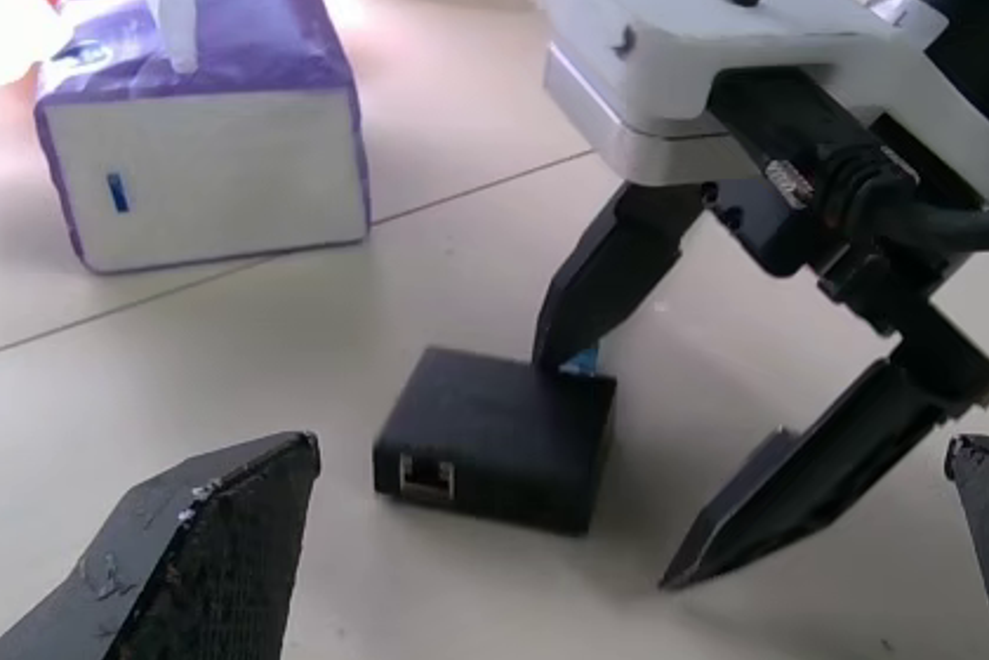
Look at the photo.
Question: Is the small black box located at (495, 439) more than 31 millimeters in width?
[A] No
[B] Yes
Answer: [B] Yes

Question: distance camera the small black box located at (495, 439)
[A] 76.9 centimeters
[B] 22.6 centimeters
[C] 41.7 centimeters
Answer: [B] 22.6 centimeters

